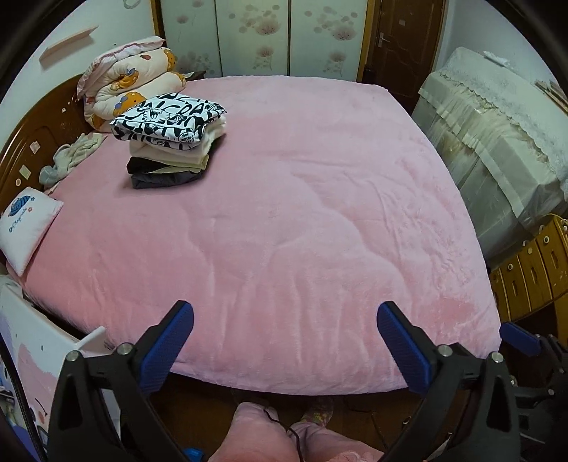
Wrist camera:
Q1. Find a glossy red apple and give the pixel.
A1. Not in frame.

Q2. Point to a pink bed, then give the depth in centimeters.
A2. x=320, y=213, 57.4 cm

Q3. quick check: pixel x=207, y=422 or pixel x=329, y=372 closer to cam?
A3. Pixel x=329, y=372.

Q4. Roughly how much farther back than pixel x=267, y=387 is pixel x=146, y=84?
A4. 52.8 cm.

Q5. What depth does the camera see the black-and-white printed garment at?
A5. 53.4 cm.

Q6. Give the pixel coordinates of a rolled cartoon-print quilt.
A6. x=135, y=85

